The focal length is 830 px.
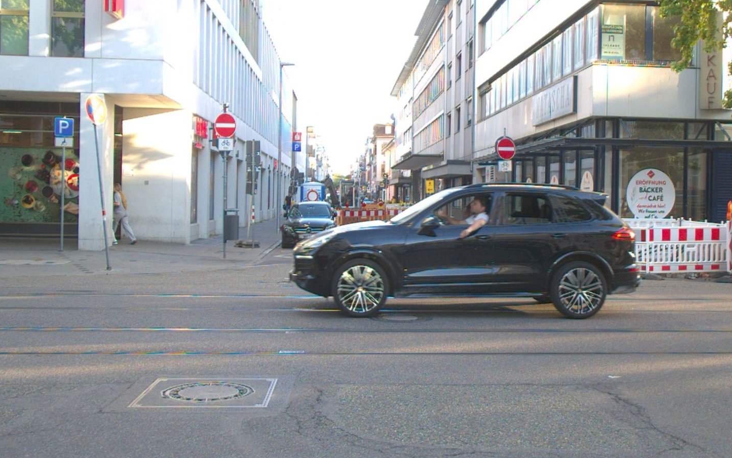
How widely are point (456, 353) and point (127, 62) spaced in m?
15.5

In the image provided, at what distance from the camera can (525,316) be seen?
10.7 metres

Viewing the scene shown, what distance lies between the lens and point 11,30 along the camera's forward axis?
21.6 m

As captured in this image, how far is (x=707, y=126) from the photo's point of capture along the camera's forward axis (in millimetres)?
22708

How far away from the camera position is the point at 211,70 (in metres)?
28.8

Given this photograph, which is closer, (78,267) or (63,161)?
(78,267)

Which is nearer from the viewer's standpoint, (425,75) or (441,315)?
(441,315)

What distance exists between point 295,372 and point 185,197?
1825 centimetres

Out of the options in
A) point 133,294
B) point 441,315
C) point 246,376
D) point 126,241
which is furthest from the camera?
point 126,241

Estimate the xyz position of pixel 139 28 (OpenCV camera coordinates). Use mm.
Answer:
(-5719, -4851, 21260)

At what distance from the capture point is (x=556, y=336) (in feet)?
30.7

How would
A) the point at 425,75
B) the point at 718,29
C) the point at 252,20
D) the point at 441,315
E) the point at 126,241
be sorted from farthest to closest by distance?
1. the point at 425,75
2. the point at 252,20
3. the point at 126,241
4. the point at 718,29
5. the point at 441,315

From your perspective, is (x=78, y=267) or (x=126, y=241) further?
(x=126, y=241)

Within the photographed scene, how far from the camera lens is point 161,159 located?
2486 cm

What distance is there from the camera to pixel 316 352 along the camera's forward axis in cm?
833

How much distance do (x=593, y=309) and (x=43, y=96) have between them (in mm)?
16877

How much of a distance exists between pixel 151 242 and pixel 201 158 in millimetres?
4994

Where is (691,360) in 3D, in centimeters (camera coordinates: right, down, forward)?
(316, 122, 794)

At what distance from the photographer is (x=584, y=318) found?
10517 millimetres

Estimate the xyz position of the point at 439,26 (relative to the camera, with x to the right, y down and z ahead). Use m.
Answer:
(5.16, -13.45, 57.27)

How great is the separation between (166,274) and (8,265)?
3.91 metres

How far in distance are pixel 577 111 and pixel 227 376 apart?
18572mm

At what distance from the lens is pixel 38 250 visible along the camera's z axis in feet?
69.7
